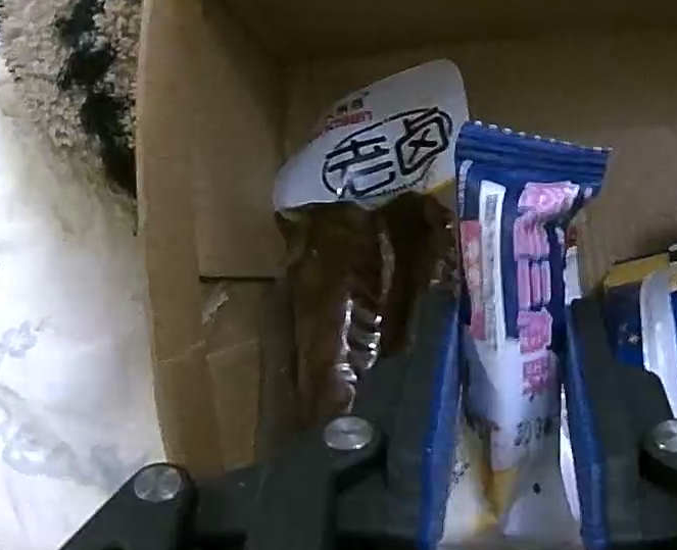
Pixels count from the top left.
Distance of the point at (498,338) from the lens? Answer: 4.2 in
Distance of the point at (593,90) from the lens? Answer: 8.0 in
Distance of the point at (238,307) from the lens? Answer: 6.8 in
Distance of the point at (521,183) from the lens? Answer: 4.4 in
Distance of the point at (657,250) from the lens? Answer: 7.8 in
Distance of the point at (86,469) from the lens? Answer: 9.8 in
